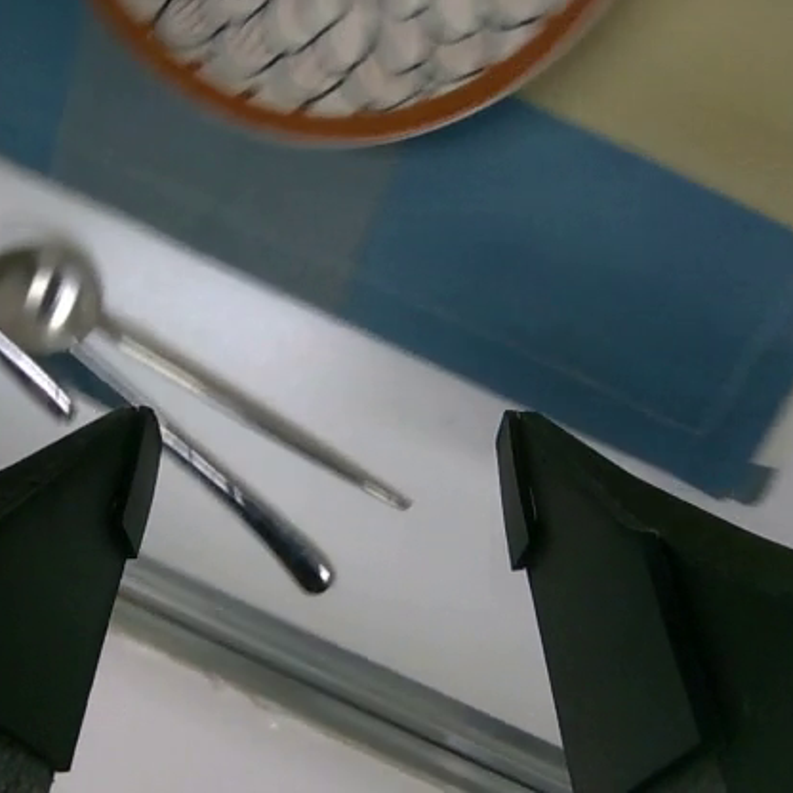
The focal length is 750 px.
Prompt: If the spoon located at x=39, y=288 were moved farther out on its current side of the gripper, which way would it go in the image, right or left?
Response: left

Prompt: If an object sitting exactly at the photo's centre swapped places with the spoon located at x=39, y=288, which way would that object move, left or right?
Response: left

